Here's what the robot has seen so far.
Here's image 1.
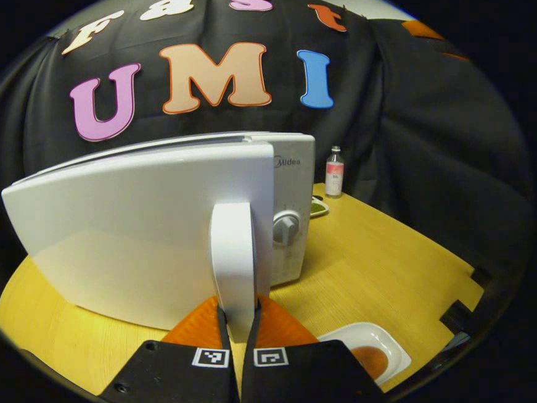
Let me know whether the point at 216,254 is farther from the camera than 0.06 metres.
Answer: yes
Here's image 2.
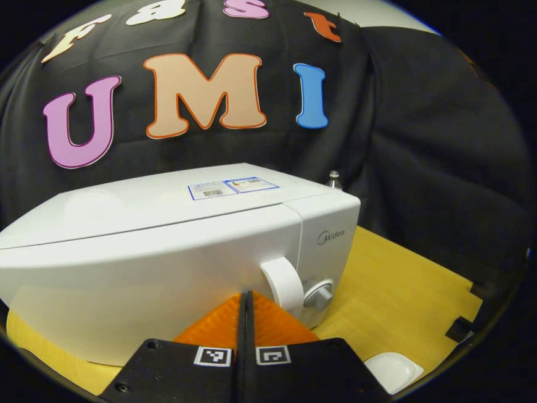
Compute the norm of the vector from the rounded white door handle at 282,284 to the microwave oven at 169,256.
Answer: 0.073 metres
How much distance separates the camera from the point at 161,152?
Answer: 0.441 metres
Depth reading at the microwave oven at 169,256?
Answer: 0.090 metres
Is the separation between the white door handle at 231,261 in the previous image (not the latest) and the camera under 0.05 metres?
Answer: no
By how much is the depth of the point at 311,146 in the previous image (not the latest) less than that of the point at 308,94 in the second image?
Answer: 0.373 metres
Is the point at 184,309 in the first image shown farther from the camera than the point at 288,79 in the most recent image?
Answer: no
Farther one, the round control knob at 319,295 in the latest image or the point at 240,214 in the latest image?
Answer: the round control knob at 319,295 in the latest image
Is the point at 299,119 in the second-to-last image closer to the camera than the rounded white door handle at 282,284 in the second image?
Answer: no
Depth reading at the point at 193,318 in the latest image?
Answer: 0.110 metres
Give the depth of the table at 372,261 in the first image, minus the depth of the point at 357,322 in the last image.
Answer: 0.077 metres
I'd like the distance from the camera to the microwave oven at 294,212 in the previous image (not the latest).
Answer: 0.216 metres
